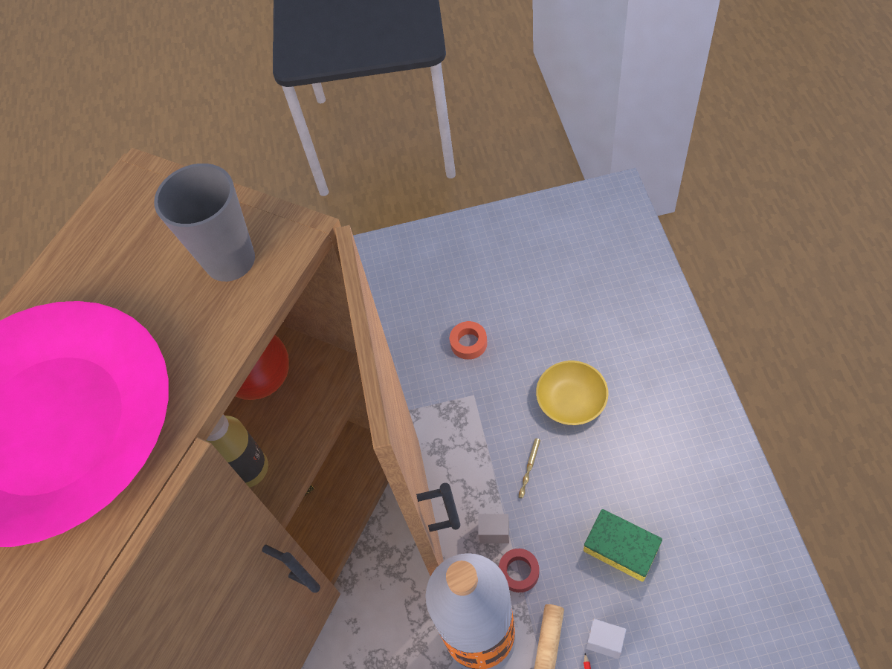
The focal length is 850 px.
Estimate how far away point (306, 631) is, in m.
1.061
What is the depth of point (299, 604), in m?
1.006
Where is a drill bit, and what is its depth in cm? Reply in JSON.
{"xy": [529, 466], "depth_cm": 119.4}
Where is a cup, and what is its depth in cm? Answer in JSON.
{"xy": [212, 235], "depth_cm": 70.0}
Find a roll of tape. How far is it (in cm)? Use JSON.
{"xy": [527, 559], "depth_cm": 111.6}
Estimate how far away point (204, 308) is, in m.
0.756
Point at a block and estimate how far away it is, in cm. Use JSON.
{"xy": [606, 638], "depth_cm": 103.5}
